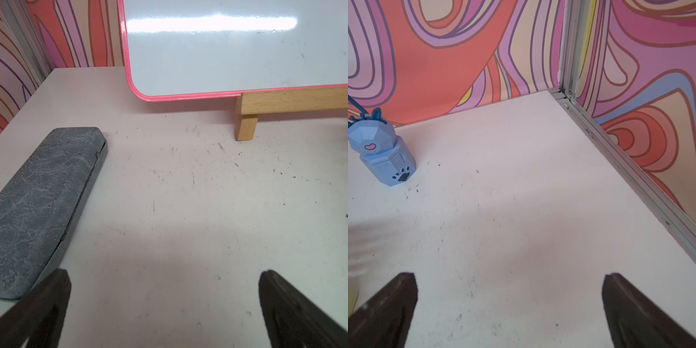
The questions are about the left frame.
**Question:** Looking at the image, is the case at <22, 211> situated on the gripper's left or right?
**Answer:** Left

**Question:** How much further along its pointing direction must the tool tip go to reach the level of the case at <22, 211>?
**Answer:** Approx. 6.9 cm

